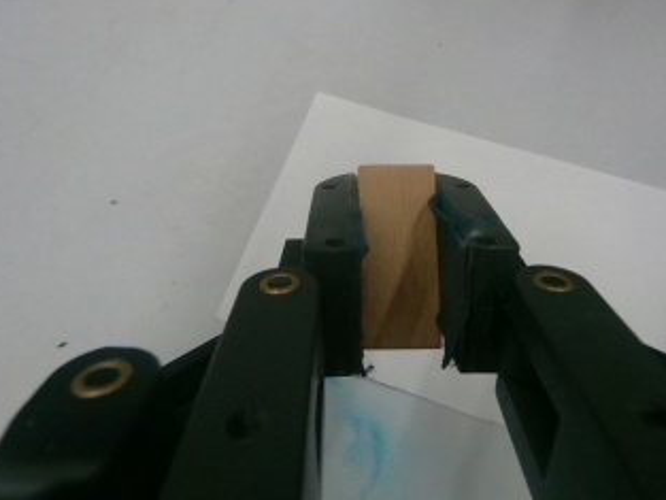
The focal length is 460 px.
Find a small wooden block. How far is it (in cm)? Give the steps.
Pixel: (401, 292)
Edges: (396, 165), (401, 348)
Apparent size = sqrt((401 - 396)**2 + (348 - 165)**2) = 183 px
Real size ~ 4.1 cm
Distance = focal length * real size / apparent size = 460 * 4.1 / 183 = 10.3 cm
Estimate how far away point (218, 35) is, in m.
0.20
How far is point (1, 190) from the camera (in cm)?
18.4
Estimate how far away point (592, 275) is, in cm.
16.2
